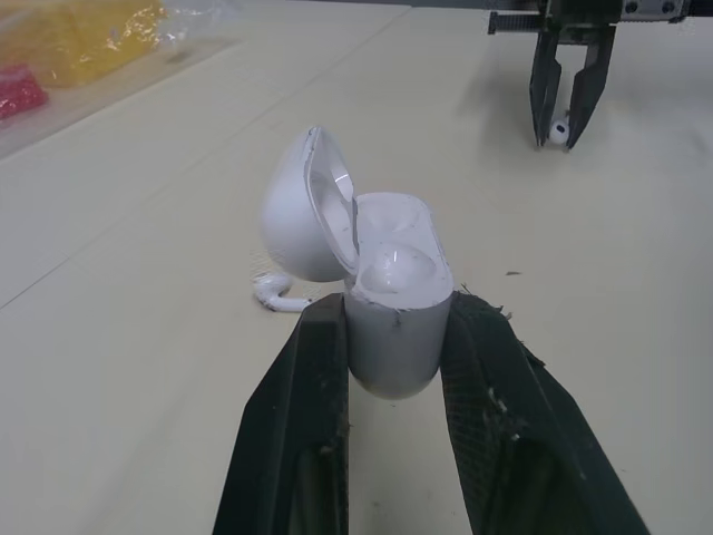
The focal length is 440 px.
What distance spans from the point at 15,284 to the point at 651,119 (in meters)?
0.414

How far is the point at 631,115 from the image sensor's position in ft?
1.036

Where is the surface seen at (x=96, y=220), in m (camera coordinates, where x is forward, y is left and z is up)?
(0.266, 0.162, 0.029)

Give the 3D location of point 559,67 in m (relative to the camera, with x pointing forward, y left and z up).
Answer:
(0.278, -0.128, 0.128)

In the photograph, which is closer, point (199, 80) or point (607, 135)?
point (607, 135)

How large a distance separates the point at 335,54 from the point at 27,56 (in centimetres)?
29.2

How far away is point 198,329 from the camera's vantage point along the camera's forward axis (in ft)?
0.641

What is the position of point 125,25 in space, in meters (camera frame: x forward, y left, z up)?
(0.453, 0.246, 0.254)

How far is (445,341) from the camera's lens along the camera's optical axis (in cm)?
8.6

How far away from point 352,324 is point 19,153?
0.389 metres

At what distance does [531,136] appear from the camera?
0.303 metres

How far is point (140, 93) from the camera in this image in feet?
1.392

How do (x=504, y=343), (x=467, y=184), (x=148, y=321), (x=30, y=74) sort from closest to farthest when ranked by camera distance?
1. (x=504, y=343)
2. (x=148, y=321)
3. (x=467, y=184)
4. (x=30, y=74)

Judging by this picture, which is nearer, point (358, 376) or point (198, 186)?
point (358, 376)

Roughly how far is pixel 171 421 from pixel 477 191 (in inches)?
7.89

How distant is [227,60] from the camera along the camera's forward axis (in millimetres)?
473

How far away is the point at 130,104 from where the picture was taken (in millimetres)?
405

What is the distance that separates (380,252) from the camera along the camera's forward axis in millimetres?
85

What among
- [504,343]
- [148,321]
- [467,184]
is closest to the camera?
[504,343]

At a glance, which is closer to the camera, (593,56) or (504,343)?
(504,343)

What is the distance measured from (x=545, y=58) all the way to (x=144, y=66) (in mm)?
414

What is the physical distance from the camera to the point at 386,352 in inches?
3.22

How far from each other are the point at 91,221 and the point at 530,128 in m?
0.298
